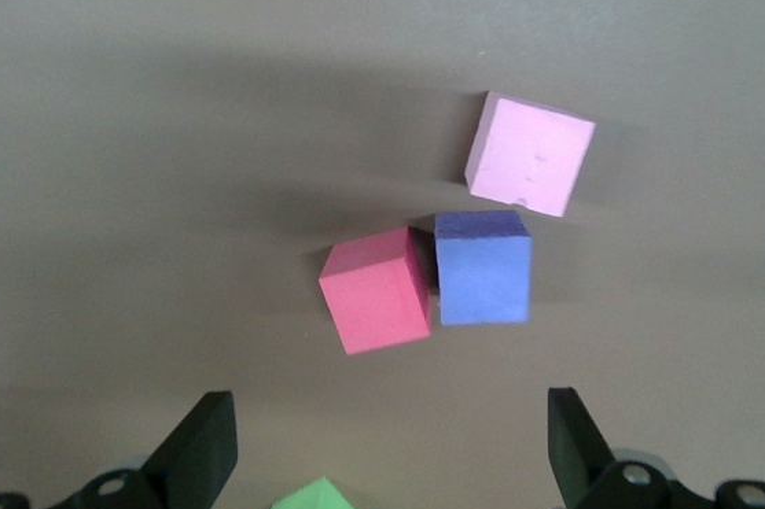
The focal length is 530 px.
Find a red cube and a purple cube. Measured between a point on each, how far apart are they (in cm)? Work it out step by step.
Red cube: at (375, 290), depth ~ 35.1 cm
Purple cube: at (532, 157), depth ~ 32.4 cm
Gap in the image plane ~ 13.0 cm
Depth gap = 35.1 - 32.4 = 2.7 cm
Total distance = sqrt(gap in the image plane**2 + depth gap**2) = sqrt(13.0**2 + 2.7**2) = 13.3 cm
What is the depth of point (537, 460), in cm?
46.2
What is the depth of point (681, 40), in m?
0.356
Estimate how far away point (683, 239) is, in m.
0.399
